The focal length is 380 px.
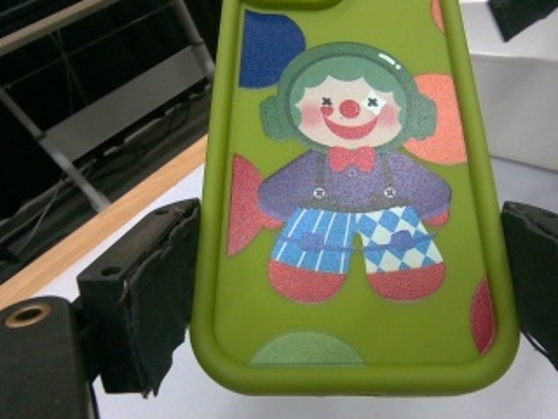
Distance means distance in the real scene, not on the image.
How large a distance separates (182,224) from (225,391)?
0.198 m

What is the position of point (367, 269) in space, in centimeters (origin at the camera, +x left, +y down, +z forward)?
(-2.0, 1.3, 8.3)

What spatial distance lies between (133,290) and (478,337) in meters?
0.071

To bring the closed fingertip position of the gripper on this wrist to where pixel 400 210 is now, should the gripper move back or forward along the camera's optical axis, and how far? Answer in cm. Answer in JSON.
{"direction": "back", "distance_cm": 2.6}

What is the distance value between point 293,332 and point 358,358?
0.014 meters

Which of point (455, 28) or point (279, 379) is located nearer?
point (279, 379)

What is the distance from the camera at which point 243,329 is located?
8.1cm

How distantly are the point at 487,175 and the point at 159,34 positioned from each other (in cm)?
206.0

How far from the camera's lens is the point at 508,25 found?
180 mm

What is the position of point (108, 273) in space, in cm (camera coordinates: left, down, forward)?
(2.8, 1.1, 6.6)

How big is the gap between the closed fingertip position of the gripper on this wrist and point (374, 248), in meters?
0.028

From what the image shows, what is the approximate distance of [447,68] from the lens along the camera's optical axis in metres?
0.099

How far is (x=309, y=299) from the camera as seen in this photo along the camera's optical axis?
0.267 ft

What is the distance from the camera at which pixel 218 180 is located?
9.1cm

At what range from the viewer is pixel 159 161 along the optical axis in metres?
1.911

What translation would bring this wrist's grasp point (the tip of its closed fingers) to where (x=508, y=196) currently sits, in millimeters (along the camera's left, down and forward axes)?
(-156, -18, 163)

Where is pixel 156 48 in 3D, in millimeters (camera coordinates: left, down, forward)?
(586, -776, 1877)

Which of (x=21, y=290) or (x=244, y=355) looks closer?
(x=244, y=355)

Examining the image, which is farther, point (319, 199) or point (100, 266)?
point (319, 199)

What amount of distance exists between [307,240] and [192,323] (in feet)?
0.099

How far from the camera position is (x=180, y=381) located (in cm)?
26.2

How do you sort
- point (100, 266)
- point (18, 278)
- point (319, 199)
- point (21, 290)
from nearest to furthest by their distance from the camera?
point (100, 266), point (319, 199), point (21, 290), point (18, 278)

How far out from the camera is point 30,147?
1.810 metres

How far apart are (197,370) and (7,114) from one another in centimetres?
171.5

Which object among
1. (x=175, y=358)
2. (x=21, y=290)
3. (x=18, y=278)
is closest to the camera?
(x=175, y=358)

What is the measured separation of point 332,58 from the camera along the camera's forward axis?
0.103m

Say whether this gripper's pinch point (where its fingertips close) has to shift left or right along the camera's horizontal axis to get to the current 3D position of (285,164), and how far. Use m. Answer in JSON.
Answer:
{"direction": "left", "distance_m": 0.019}
